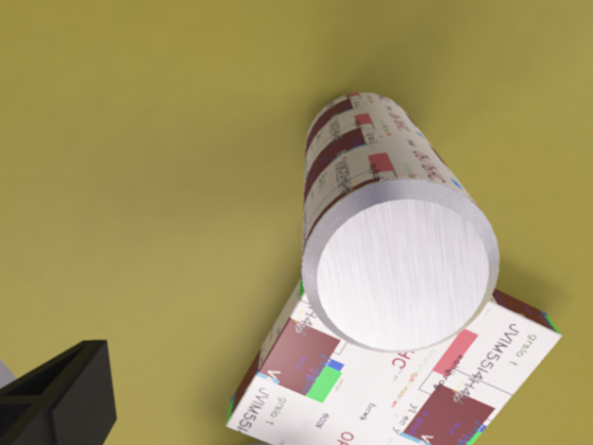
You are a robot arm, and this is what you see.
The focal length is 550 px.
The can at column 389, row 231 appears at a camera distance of 14.1cm.
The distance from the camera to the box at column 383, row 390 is 29.8cm.
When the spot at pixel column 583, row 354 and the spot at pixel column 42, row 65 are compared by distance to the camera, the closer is the spot at pixel column 42, row 65.
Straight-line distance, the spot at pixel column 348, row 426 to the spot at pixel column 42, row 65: 24.3cm.
